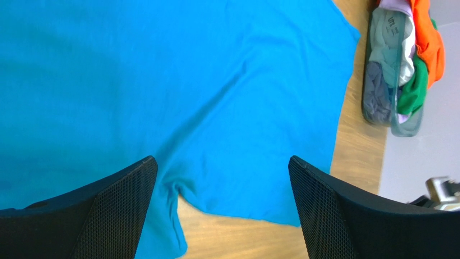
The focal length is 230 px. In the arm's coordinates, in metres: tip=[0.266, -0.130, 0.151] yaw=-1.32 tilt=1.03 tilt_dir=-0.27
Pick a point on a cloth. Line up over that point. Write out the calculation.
Cloth: at (176, 80)
Spot straight below the gripper: (147, 147)
Error right in the picture ≈ 0.035 m
Error up in the picture ≈ 0.076 m
Picture right, in the arm's axes = (cos(yaw), sin(yaw)) = (cos(-1.32), sin(-1.32)) = (0.248, -0.969)
Picture up, in the arm's axes = (-sin(yaw), cos(yaw)) = (0.969, 0.248)
Move = error right × picture right + error up × picture up = 0.035 × (0.248, -0.969) + 0.076 × (0.969, 0.248) = (0.082, -0.015) m
Target = tip + move = (0.266, -0.130) + (0.082, -0.015) = (0.348, -0.145) m
Distance to move = √(0.082² + (-0.015)²) = 0.083 m
Already lined up (within 0.02 m)? 0.083 ≥ 0.02, so no
